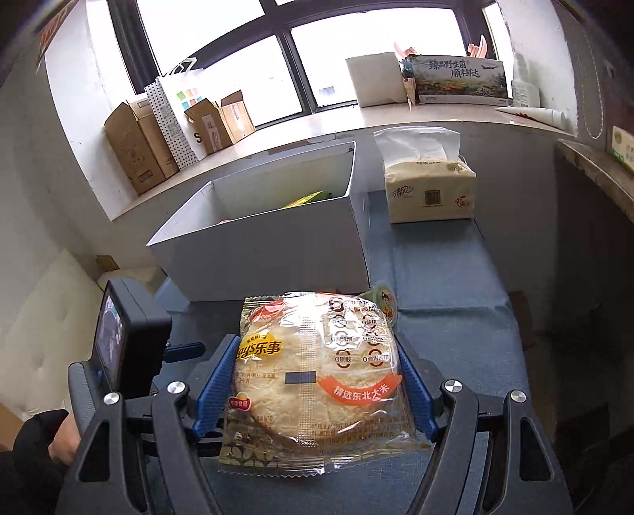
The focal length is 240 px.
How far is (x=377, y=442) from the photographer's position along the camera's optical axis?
0.255 feet

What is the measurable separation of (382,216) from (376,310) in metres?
0.294

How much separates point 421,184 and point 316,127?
33.4 centimetres

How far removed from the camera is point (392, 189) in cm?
31.0

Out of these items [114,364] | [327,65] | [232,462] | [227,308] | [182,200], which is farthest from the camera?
[327,65]

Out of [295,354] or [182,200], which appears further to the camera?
[182,200]

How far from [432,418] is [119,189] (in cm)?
116.0

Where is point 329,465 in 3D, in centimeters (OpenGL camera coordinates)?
(0.7, -7.7, -7.6)

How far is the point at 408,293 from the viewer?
0.833 ft

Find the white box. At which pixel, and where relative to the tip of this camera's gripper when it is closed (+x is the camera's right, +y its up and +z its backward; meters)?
(270,246), offset (-0.045, 0.065, -0.119)

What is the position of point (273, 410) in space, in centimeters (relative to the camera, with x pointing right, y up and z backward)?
(-1.6, -5.4, -8.5)

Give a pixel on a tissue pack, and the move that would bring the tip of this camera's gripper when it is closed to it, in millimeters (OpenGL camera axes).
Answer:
(430, 190), offset (163, 152, -167)

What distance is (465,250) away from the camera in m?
0.271

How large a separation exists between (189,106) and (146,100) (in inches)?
7.36

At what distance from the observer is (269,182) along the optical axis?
0.411 m

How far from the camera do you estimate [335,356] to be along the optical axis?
96 millimetres

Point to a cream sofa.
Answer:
[44,337]

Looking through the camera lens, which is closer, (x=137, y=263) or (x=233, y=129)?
(x=233, y=129)

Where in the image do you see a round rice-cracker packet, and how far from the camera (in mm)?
(317,376), 91 mm

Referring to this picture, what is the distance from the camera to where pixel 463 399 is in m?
0.061

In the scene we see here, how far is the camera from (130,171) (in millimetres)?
746
